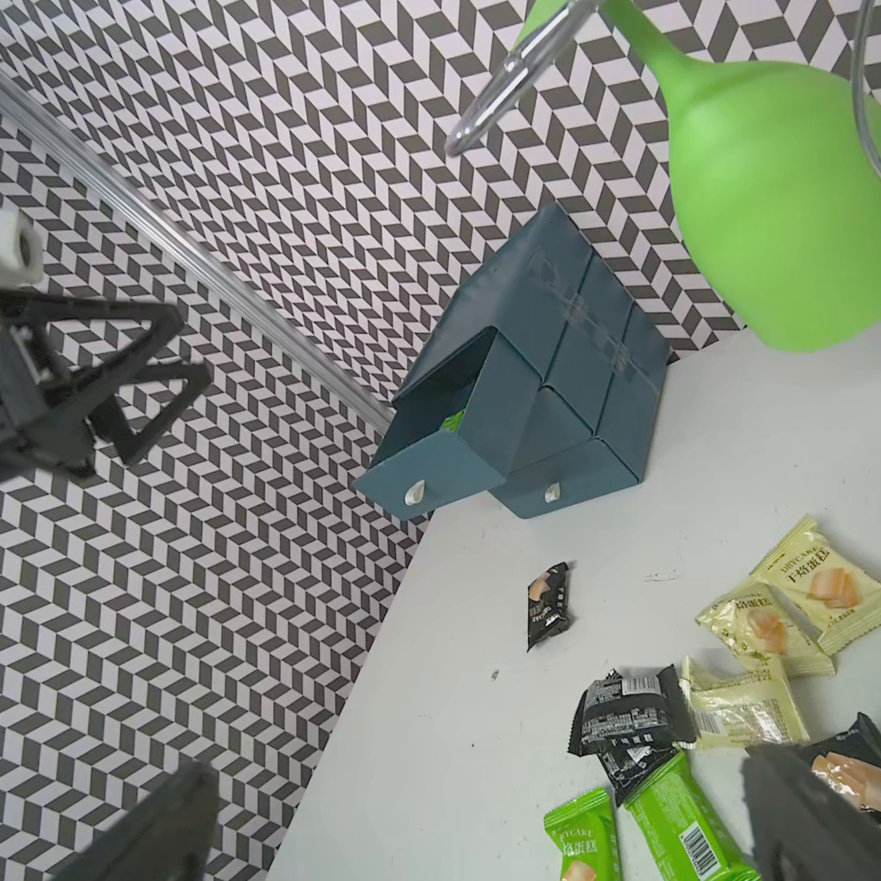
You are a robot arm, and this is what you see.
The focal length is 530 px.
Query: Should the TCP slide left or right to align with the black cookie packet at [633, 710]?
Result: right
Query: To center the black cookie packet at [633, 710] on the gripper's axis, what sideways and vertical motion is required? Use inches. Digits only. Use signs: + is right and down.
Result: (4.9, 8.5)
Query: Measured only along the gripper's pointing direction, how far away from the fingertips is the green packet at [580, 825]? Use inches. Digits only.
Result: 6.3
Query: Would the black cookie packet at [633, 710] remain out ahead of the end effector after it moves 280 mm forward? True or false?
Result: false
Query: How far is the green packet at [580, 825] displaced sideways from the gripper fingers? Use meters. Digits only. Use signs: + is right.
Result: 0.087
